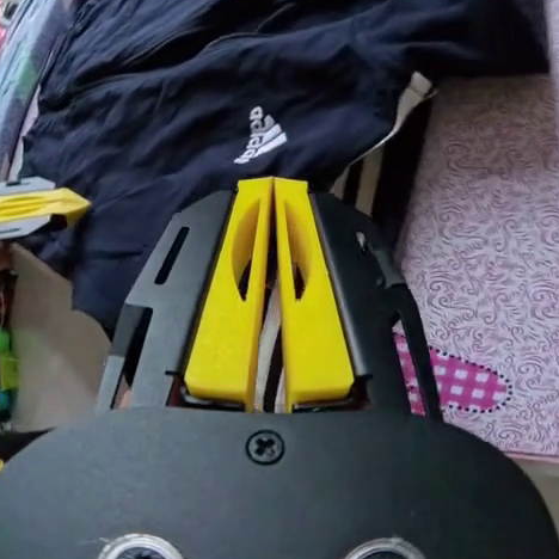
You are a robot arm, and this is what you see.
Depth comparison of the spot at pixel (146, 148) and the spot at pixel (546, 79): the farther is the spot at pixel (146, 148).
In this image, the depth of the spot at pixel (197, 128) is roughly 0.280 m.
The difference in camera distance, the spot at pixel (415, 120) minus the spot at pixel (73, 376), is -1.547 m.
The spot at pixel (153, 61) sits 0.320 m from the camera.
